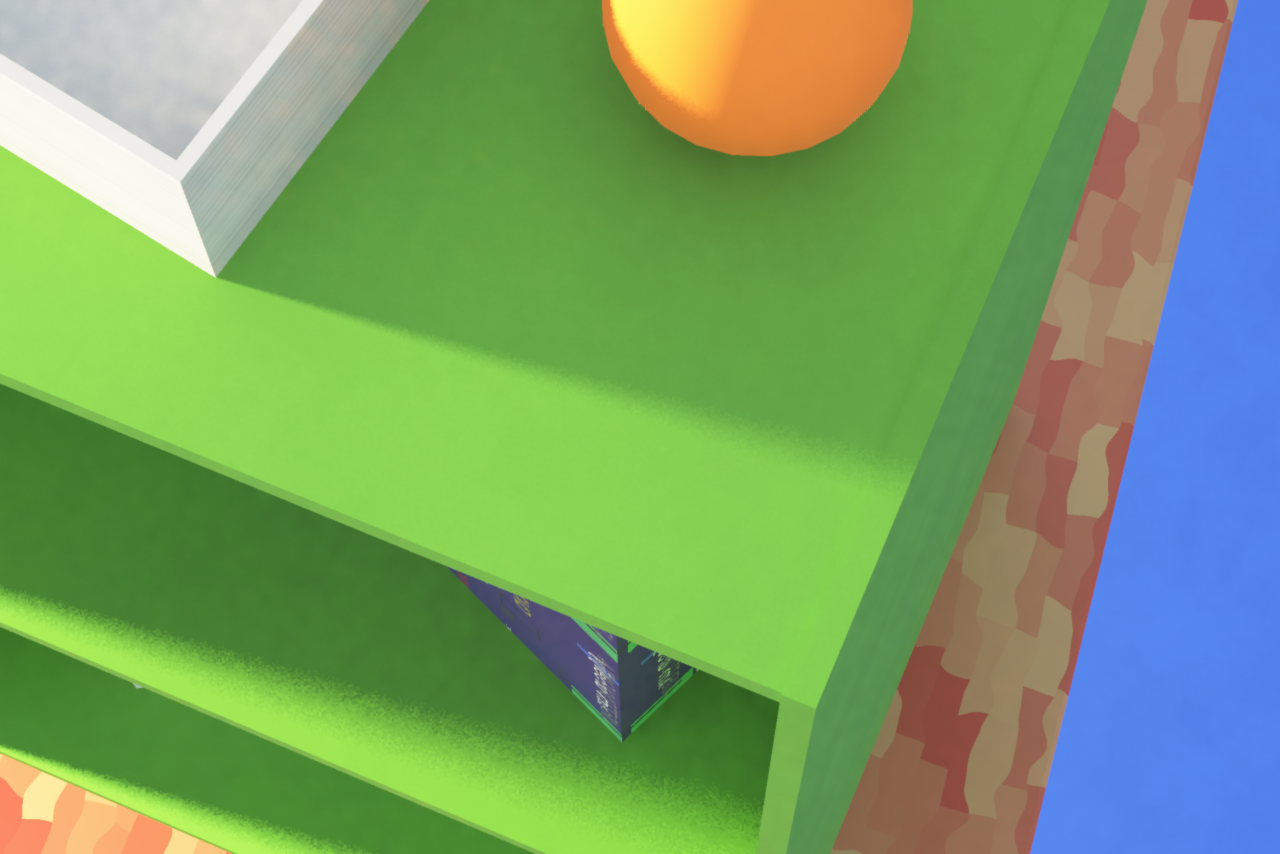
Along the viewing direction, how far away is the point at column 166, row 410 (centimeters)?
54.3 cm
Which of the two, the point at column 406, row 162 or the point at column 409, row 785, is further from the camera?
The point at column 409, row 785
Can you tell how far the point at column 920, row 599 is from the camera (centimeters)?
90.9 cm
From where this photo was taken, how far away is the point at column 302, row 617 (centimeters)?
79.8 cm
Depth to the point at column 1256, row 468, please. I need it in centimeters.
187.5 cm
